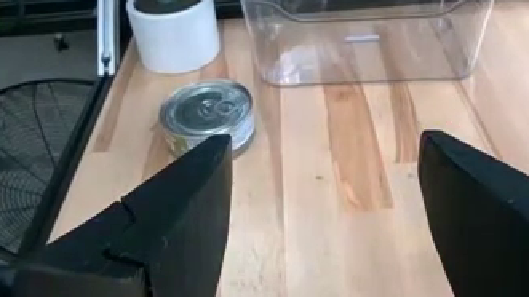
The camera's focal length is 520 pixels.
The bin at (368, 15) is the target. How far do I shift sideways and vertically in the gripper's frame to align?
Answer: right by 6.7 cm / down by 6.4 cm
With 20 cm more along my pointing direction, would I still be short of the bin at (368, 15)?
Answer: yes
